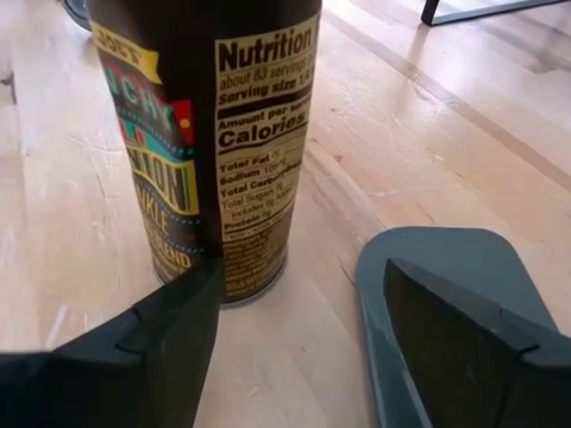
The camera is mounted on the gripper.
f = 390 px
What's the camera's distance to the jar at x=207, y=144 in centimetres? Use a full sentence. The range from the camera to the jar at x=207, y=144 is 8.0 cm.
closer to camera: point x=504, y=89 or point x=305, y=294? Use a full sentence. Weighing point x=504, y=89 against point x=305, y=294 for camera distance, the nearer is point x=305, y=294.
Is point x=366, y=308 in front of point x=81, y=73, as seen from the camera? Yes.
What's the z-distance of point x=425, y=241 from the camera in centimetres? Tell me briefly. The camera depth at point x=425, y=241 is 14.7 cm.
